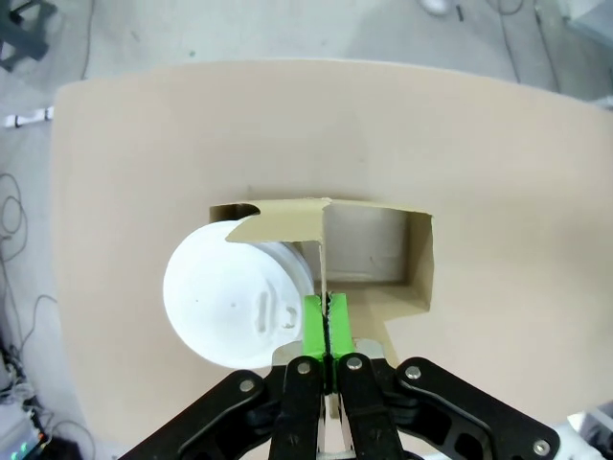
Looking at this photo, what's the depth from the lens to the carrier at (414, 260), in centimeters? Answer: 43.3 centimeters
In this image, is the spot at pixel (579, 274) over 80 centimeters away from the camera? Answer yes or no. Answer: No
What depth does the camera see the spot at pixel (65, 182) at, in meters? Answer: 0.432 meters
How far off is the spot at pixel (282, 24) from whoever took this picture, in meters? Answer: 1.218 meters
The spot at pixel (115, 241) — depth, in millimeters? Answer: 441 millimeters
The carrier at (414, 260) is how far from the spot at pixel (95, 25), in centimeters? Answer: 171.4 centimeters
